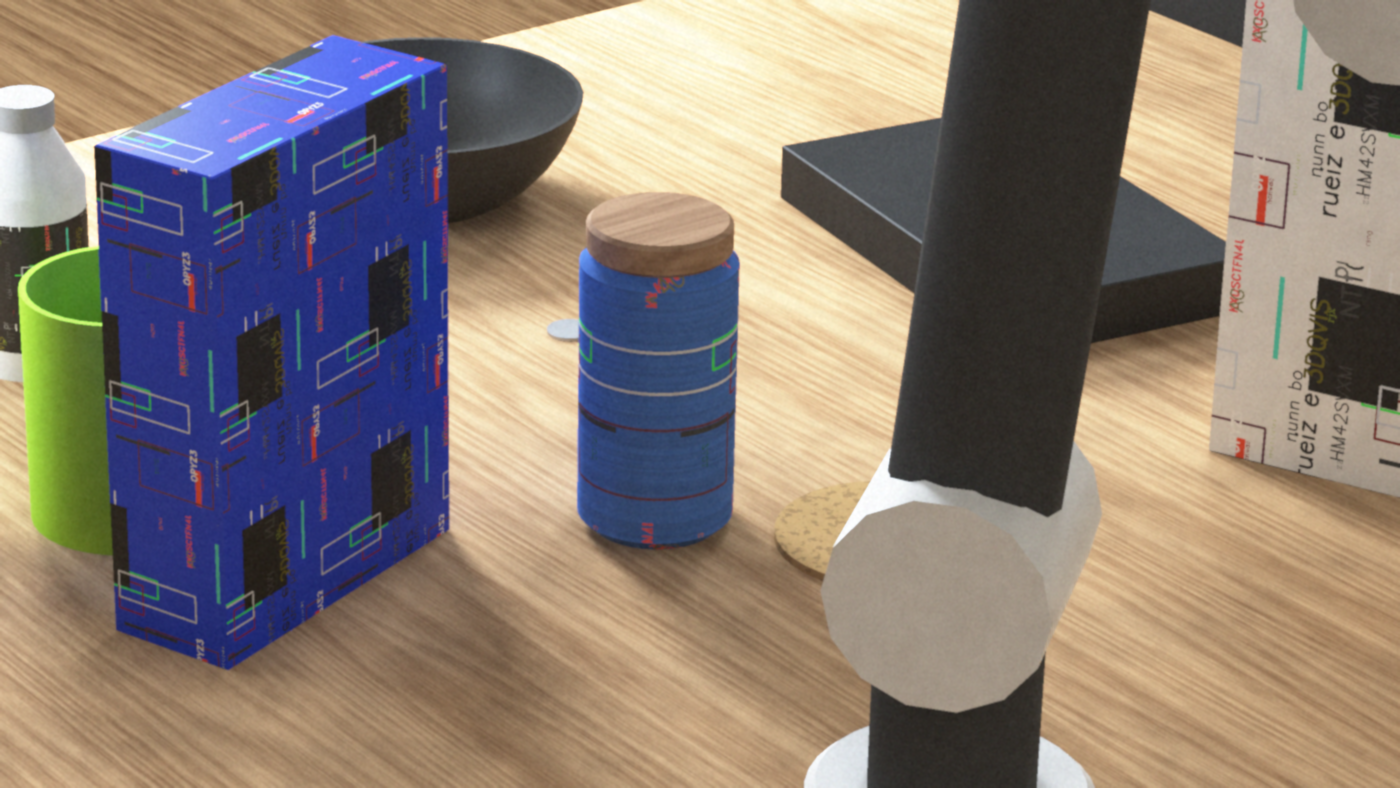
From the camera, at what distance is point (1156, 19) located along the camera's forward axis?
2.428 metres

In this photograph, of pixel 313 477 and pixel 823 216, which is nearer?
pixel 313 477

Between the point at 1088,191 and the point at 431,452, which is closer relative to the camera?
the point at 1088,191

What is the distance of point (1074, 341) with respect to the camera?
1.438m

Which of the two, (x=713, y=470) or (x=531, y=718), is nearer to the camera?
(x=531, y=718)

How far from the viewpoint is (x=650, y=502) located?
177.4 centimetres

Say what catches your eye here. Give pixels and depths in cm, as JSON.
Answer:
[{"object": "jar", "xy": [657, 370], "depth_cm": 174.6}, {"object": "box", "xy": [275, 344], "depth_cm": 165.2}]

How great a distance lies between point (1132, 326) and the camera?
2.007m

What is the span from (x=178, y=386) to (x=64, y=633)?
0.139 m

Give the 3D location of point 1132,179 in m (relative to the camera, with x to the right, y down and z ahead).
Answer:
(0.236, -0.117, 2.196)

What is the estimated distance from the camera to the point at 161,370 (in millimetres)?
1641

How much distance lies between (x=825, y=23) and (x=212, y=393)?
2.806 ft

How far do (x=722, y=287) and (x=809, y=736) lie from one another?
21.4cm

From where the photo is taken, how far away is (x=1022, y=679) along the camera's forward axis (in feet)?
4.802

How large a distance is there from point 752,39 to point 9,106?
0.612 meters

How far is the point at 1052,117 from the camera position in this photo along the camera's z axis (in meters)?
1.387

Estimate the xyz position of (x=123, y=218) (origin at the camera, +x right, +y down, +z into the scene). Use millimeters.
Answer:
(-232, -71, 1622)

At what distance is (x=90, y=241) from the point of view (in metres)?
2.089
